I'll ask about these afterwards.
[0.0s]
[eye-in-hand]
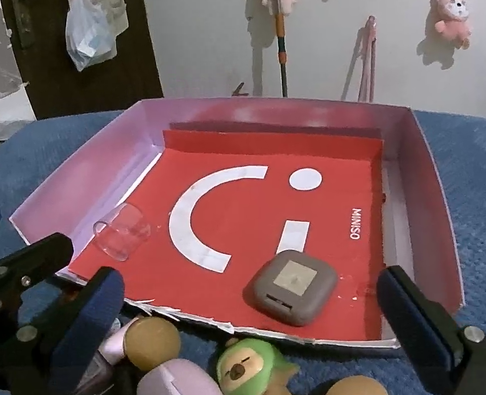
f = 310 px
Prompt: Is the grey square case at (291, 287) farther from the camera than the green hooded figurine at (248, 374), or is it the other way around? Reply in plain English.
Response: The grey square case sits farther back.

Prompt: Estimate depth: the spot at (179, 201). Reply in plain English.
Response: The depth is 30.4 centimeters.

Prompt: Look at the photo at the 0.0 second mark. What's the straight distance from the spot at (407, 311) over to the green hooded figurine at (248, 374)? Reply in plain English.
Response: approx 9.5 centimeters

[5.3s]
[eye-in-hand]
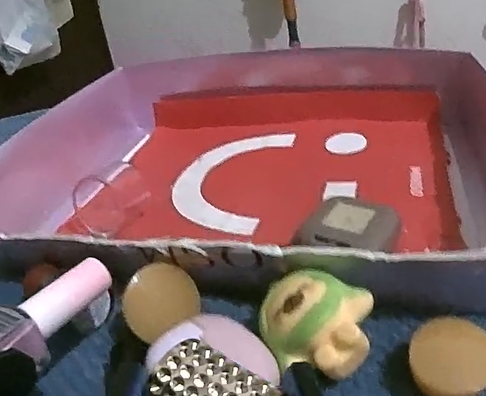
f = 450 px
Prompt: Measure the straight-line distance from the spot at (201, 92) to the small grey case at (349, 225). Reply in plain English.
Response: About 22.9 centimeters, straight-line.

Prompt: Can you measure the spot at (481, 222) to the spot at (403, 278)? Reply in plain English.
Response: Roughly 9.9 centimeters.

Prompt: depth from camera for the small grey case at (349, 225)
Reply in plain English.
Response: That's 22.5 centimeters.

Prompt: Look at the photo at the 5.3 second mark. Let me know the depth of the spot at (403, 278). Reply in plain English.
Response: It's about 18.0 centimeters away.

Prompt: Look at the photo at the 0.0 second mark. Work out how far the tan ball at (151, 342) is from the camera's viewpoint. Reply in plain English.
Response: Roughly 17.1 centimeters.

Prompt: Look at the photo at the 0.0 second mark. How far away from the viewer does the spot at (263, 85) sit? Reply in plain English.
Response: It's about 141.7 centimeters away.

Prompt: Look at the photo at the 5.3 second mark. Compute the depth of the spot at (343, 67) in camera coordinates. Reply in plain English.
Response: 36.0 centimeters or so.

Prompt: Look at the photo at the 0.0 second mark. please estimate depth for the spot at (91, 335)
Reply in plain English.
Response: About 8.0 centimeters from the camera.

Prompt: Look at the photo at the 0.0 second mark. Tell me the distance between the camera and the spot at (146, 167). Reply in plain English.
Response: Maybe 35.7 centimeters.

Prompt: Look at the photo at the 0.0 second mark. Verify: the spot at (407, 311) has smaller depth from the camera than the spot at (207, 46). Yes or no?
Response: Yes.

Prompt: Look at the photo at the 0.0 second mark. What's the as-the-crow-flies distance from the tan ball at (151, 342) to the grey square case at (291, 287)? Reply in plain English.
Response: approx 9.7 centimeters

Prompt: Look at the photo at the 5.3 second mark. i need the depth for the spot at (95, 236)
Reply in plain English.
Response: Roughly 28.1 centimeters from the viewpoint.

